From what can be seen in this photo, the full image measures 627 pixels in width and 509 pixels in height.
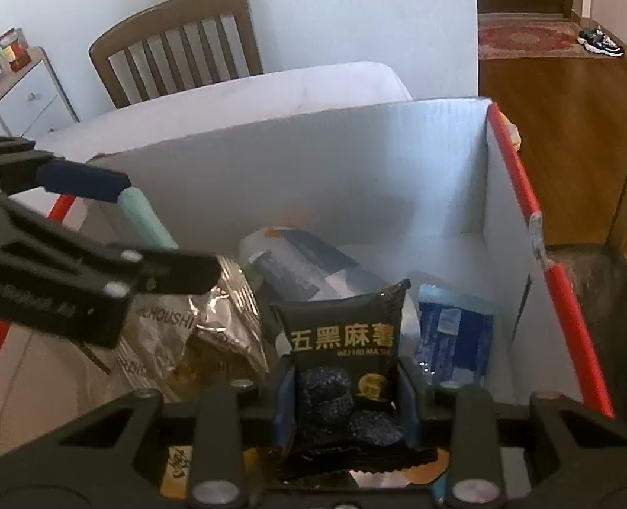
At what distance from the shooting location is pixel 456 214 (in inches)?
11.41

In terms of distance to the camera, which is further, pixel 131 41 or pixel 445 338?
pixel 131 41

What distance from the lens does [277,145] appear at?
0.861 feet

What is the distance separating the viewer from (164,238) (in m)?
0.205

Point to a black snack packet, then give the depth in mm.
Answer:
[343, 356], 133 mm

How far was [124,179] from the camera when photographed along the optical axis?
0.790ft

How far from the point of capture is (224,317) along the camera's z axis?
0.210m

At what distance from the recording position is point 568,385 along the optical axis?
0.433 ft

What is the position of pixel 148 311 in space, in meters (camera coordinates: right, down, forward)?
(-0.084, 0.028, 0.211)

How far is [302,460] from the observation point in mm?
126

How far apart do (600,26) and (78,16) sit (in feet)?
8.977

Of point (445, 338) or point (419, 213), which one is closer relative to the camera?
point (445, 338)

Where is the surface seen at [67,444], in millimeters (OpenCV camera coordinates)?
(-46, 34, 66)

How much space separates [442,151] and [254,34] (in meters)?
1.054

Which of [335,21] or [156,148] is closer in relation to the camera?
[156,148]

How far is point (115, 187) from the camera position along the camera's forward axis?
237mm

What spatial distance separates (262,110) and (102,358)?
32.9 centimetres

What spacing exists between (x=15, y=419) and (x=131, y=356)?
81 mm
